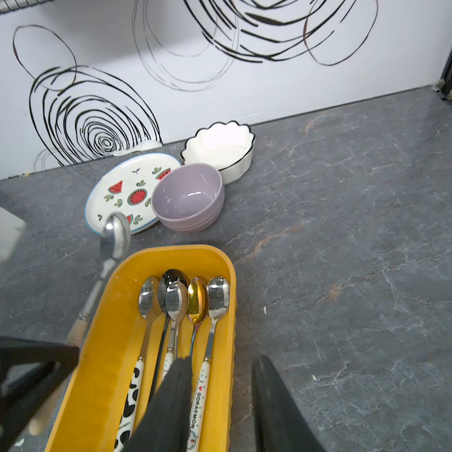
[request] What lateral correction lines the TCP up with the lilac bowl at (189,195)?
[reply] 2.2in left
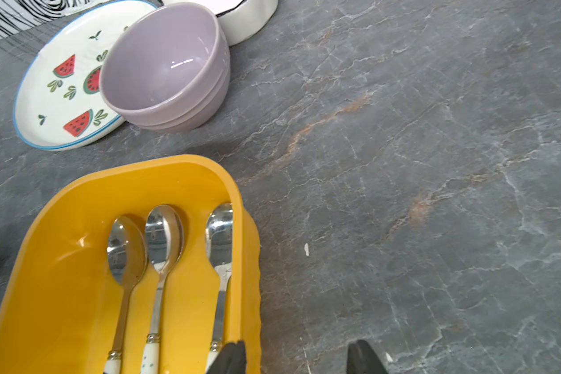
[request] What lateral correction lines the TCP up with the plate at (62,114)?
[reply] 10.8in left
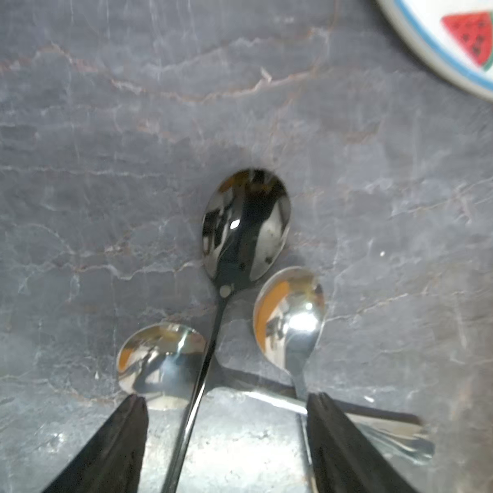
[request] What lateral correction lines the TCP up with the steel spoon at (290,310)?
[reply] 1.1in right
